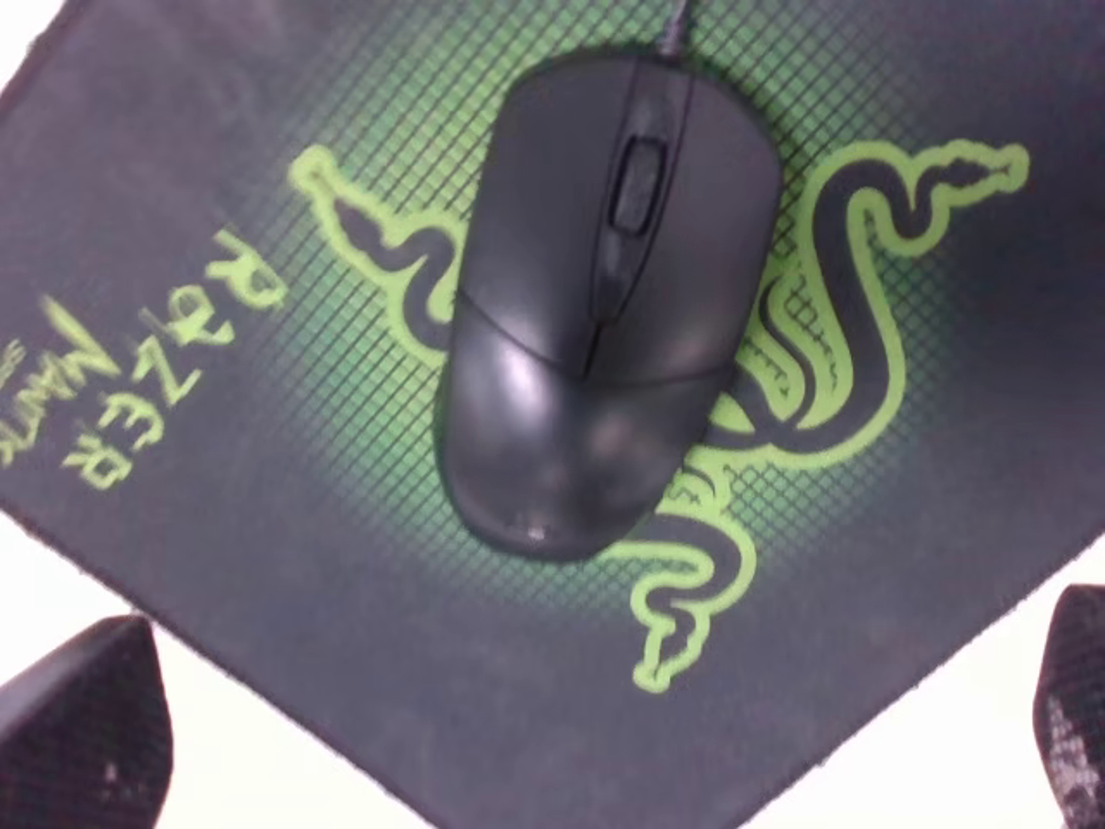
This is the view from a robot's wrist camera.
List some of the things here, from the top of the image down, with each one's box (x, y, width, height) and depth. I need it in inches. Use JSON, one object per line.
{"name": "black green mouse pad", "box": [0, 0, 1105, 829], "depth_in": 9.0}
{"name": "black computer mouse", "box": [435, 50, 347, 511], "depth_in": 7.7}

